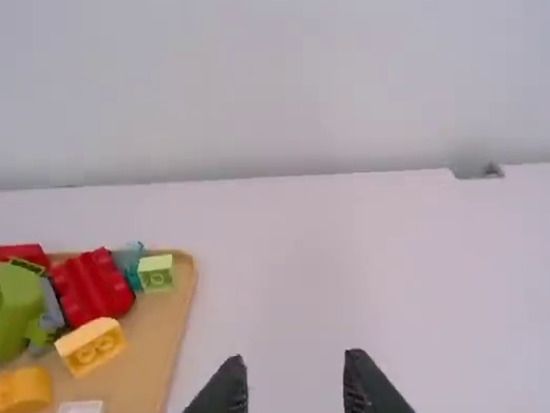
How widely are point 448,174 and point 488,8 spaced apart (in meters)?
0.203

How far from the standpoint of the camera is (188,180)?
615 millimetres

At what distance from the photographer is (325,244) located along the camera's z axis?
0.457 meters

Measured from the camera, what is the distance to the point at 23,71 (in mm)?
528

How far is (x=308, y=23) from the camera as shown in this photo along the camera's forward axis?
48.9 cm

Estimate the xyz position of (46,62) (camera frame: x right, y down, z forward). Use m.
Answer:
(-0.279, -0.175, 0.523)

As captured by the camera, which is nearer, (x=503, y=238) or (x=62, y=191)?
(x=503, y=238)

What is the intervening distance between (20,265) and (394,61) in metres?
0.472

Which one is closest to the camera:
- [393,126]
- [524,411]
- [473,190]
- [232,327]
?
[524,411]

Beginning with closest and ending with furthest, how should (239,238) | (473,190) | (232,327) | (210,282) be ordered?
(232,327) → (210,282) → (239,238) → (473,190)

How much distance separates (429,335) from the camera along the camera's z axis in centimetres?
35.1

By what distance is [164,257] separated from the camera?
411mm

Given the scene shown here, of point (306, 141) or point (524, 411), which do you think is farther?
point (306, 141)

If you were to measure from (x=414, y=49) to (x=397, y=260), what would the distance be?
263 millimetres

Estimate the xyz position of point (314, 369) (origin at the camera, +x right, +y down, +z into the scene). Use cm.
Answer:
(3.3, 13.5, 33.5)

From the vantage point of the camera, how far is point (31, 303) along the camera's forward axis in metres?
0.346

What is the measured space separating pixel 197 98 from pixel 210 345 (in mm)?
322

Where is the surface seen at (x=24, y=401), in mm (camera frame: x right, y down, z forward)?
(-189, 148, 312)

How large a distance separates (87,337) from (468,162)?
52.9 cm

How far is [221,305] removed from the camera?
15.65 inches

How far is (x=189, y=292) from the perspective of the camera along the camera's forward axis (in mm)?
403

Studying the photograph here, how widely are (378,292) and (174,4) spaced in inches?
15.35

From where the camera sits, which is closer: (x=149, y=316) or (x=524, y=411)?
(x=524, y=411)
